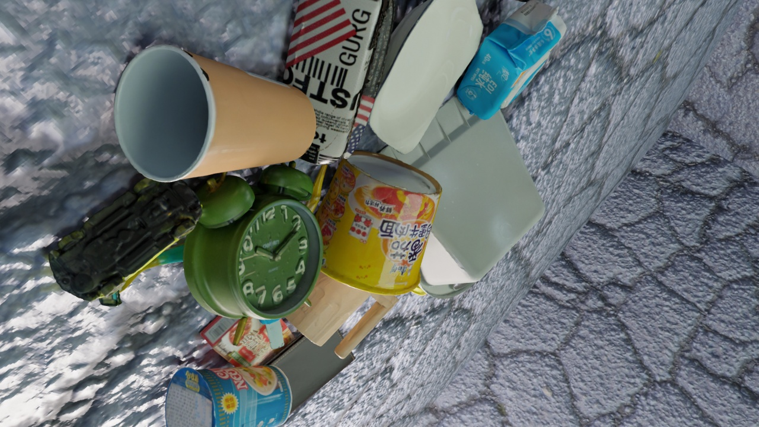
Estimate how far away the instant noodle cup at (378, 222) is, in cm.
57.4
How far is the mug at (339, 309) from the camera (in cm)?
65.6
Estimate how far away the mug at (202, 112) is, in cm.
36.6
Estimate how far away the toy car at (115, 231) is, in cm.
37.8
